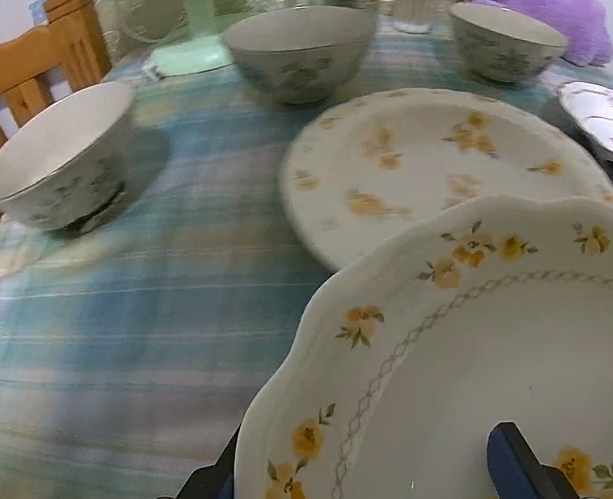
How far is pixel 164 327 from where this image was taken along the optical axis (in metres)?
0.198

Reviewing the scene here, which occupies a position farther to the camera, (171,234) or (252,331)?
(171,234)

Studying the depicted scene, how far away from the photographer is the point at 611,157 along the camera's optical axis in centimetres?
23.1

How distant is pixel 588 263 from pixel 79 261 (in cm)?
28.4

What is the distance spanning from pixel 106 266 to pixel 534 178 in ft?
0.930

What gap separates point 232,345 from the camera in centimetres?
18.8

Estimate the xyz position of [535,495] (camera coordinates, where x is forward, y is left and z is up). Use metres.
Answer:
(0.063, -0.049, -0.052)

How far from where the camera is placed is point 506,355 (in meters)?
0.116

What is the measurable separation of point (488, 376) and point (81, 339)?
0.209m

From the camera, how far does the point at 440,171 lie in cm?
25.0

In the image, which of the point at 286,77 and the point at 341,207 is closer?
the point at 341,207

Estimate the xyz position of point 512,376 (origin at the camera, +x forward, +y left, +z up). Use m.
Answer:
(0.113, -0.068, -0.041)

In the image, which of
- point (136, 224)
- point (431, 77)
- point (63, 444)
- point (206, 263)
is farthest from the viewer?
point (431, 77)

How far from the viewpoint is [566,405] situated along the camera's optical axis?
0.345 ft

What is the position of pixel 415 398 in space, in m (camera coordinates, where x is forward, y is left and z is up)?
(0.110, -0.032, -0.045)

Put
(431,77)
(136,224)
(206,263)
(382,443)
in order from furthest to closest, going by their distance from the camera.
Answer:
1. (431,77)
2. (136,224)
3. (206,263)
4. (382,443)

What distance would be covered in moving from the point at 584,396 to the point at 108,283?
9.83 inches

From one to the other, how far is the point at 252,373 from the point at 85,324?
0.111 m

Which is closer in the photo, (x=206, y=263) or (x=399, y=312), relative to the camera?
(x=399, y=312)

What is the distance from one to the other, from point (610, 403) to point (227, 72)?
42.6cm

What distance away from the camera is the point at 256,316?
19.7cm

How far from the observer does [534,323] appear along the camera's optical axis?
11.9 centimetres

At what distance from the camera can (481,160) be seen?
0.252 metres
